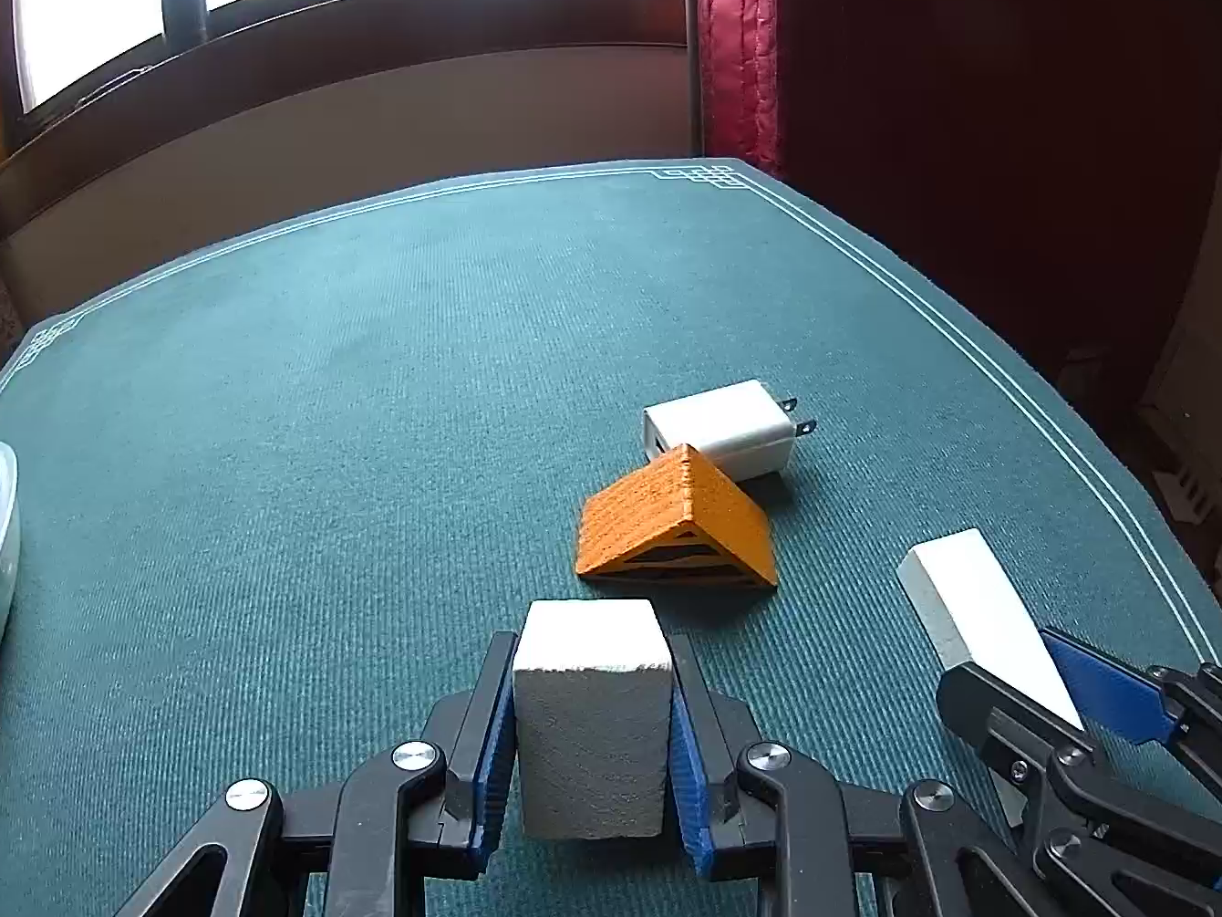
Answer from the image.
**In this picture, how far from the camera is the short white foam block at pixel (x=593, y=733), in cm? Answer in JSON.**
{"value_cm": 9.8}

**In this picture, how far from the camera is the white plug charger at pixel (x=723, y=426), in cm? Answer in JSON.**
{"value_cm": 17.1}

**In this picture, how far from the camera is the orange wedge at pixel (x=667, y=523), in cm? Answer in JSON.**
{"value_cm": 14.2}

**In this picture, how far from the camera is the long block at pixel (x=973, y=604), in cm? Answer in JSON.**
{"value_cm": 13.1}

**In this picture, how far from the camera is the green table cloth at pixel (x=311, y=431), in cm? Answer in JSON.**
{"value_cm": 20.9}

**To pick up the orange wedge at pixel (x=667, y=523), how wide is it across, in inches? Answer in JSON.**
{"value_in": 1.5}

